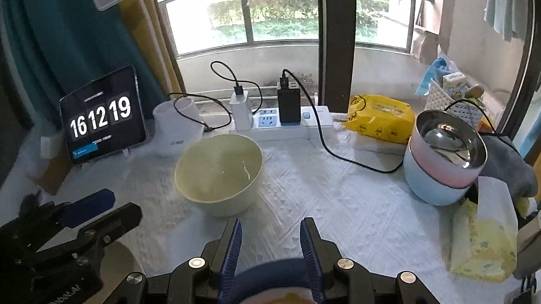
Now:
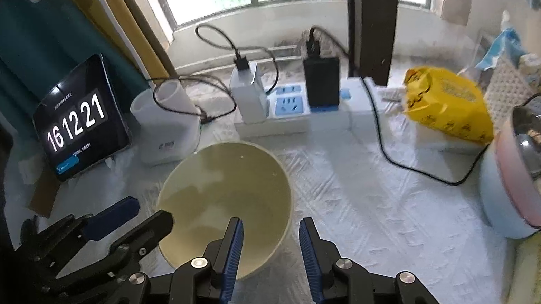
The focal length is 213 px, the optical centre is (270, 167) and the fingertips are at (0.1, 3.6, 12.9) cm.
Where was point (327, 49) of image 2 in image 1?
[293, 83]
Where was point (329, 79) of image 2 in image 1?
[294, 104]
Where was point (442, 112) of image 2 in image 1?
[370, 121]
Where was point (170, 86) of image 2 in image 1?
[186, 101]
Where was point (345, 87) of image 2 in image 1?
[307, 111]
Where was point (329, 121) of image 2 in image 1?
[294, 132]
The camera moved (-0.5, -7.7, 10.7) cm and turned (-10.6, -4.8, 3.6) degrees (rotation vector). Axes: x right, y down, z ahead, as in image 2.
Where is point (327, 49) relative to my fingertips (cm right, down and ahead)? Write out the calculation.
Match in image 1: (293, 83)
Lens distortion: too large to triangulate
Estimated depth ≈ 19.2 cm
Right of the camera ≈ 6.0 cm
Down from the camera ≈ -12.2 cm
Offset = (right, down, depth) - fingertips = (6.0, -12.2, 19.2) - (0.1, 3.6, 12.9) = (5.9, -15.8, 6.3) cm
Is that point where the fingertips would close? no
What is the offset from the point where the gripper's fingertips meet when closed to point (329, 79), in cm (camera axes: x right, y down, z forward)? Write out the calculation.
Match in image 1: (294, 104)
Lens distortion: too large to triangulate
Estimated depth ≈ 20.3 cm
Right of the camera ≈ 6.2 cm
Down from the camera ≈ -9.1 cm
Offset = (right, down, depth) - fingertips = (6.2, -9.1, 20.3) - (0.1, 3.6, 12.9) = (6.1, -12.7, 7.4) cm
Is that point where the fingertips would close? no
